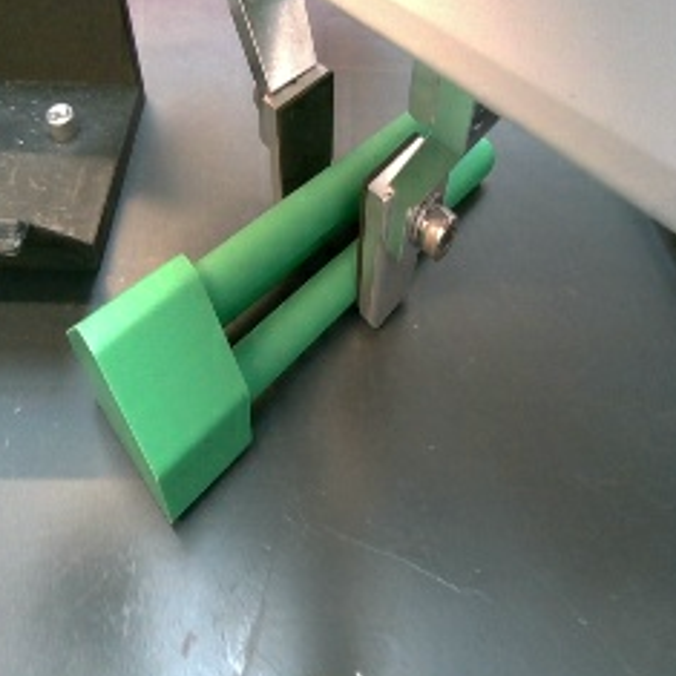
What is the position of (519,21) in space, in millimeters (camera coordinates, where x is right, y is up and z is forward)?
(25, 33, 63)

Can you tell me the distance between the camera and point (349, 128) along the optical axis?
0.192 metres

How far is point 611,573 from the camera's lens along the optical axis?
114mm

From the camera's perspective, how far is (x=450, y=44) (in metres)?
0.071

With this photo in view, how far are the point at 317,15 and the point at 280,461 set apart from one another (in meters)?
0.192

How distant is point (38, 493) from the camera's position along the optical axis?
0.109 meters

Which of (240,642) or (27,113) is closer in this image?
(240,642)

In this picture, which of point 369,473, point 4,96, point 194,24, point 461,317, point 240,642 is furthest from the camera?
point 194,24

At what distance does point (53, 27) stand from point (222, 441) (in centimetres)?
14.4

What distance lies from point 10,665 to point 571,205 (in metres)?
0.206

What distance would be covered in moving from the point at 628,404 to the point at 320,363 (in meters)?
0.094

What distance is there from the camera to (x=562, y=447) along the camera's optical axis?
12.9 cm

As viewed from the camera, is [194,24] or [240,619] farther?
[194,24]

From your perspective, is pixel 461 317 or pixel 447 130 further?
pixel 461 317

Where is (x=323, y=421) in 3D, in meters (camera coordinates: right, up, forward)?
(-0.004, -0.018, 0.126)

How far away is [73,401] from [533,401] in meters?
0.133

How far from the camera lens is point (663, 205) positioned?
0.195 ft

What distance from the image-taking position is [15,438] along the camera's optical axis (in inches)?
4.54

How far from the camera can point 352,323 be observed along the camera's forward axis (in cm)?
14.3

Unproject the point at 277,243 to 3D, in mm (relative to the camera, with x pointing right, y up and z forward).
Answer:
(-17, 20, 124)

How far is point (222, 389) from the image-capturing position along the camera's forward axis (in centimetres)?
10.8

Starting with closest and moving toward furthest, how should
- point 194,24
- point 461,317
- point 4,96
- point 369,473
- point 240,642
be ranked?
1. point 240,642
2. point 369,473
3. point 461,317
4. point 4,96
5. point 194,24

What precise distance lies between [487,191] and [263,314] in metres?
0.099
